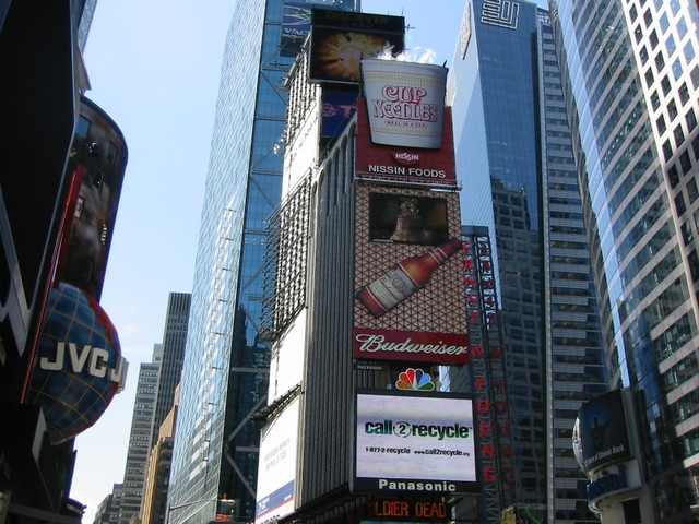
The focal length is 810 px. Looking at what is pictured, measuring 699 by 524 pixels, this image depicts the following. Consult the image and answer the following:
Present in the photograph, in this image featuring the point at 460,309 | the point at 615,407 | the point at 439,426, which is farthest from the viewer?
the point at 615,407

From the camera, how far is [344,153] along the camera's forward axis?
72812 mm

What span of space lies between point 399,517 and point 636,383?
31095 millimetres

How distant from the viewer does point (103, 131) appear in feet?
147

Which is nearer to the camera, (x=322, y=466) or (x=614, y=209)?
(x=322, y=466)

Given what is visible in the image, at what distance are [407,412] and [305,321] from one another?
2543cm

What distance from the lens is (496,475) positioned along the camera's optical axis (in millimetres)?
78438

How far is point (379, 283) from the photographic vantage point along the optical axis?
61.0m

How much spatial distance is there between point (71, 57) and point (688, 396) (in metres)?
53.1

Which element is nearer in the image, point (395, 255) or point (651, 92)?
point (395, 255)

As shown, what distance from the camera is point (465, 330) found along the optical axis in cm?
5984

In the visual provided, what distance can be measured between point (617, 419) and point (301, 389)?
92.0ft

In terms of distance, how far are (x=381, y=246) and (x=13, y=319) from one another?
41062 mm

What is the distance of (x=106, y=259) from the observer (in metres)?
45.2

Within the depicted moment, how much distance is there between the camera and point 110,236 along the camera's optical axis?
45.7 m

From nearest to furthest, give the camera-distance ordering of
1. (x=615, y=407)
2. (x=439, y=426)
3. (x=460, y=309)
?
(x=439, y=426), (x=460, y=309), (x=615, y=407)

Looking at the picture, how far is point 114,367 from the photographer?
3591cm

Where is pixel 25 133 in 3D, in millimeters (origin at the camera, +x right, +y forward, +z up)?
(-9611, 24141, 3809)

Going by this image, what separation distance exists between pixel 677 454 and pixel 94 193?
47.7 meters

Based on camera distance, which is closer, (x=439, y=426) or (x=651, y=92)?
(x=439, y=426)

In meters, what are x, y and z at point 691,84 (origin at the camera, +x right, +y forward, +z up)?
(28.20, 67.00, 14.62)

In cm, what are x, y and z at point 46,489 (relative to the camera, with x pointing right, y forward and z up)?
(-1043, 2800, -784)

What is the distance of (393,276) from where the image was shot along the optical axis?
6153 centimetres
